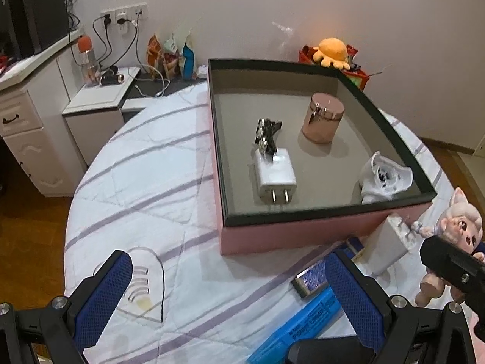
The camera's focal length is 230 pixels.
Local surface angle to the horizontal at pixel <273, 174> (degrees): 4
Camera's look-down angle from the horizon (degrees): 50
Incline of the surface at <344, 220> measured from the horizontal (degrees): 85
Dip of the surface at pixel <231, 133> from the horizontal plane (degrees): 1
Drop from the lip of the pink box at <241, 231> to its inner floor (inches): 2.0
